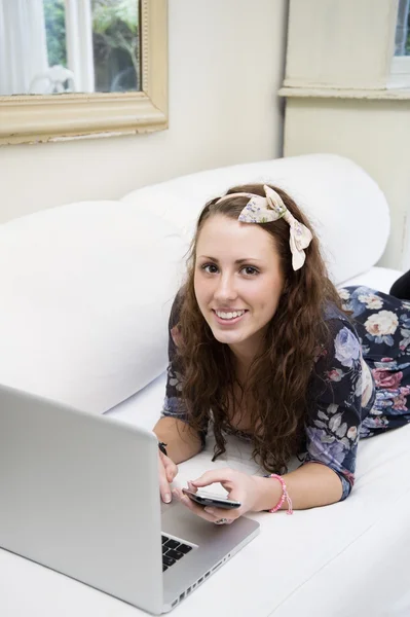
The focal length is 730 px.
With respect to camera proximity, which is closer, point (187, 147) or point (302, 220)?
point (302, 220)

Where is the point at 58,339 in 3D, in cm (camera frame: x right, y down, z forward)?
(-26, 5, 127)

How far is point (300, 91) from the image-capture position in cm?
244

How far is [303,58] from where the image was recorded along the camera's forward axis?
2.43 metres

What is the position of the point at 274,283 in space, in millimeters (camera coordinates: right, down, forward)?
(111, -40, 1159)

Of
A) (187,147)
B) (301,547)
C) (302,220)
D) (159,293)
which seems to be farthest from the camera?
(187,147)

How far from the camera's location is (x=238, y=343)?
125 cm

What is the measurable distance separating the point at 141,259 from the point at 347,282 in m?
0.88

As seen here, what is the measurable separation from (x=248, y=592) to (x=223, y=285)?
44cm

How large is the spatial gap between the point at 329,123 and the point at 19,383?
1.68m

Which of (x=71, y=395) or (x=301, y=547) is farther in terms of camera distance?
(x=71, y=395)

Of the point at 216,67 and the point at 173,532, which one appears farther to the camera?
the point at 216,67

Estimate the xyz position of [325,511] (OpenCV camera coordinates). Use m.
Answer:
(0.19, 0.32, 1.14)

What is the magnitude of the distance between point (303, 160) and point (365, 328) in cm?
82

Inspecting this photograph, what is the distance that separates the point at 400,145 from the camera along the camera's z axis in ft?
7.80

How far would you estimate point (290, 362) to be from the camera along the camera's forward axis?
46.6 inches

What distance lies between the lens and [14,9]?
4.89ft

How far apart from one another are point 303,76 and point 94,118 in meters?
0.97

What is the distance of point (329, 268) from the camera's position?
1.98 metres

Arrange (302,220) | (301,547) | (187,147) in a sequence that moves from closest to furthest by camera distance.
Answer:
(301,547), (302,220), (187,147)

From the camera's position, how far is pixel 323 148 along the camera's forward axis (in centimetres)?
253

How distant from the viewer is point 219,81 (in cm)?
223

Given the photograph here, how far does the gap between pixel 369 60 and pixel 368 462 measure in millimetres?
1493
